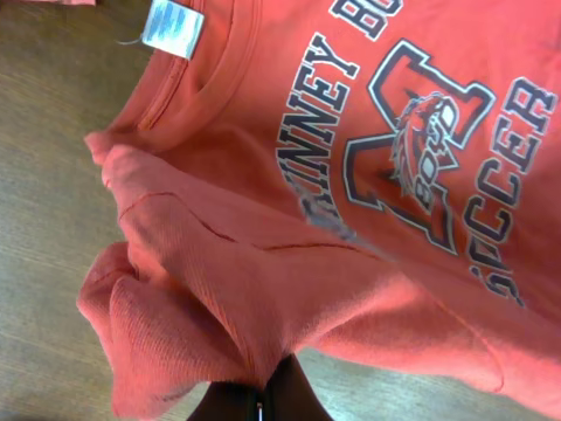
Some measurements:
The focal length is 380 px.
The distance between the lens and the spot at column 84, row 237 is 26.9 cm.
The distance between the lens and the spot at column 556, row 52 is 34.3 cm.
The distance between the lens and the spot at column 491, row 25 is 32.5 cm.
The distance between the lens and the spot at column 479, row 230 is 34.3 cm.
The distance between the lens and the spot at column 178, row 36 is 25.8 cm.
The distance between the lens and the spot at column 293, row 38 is 28.7 cm.
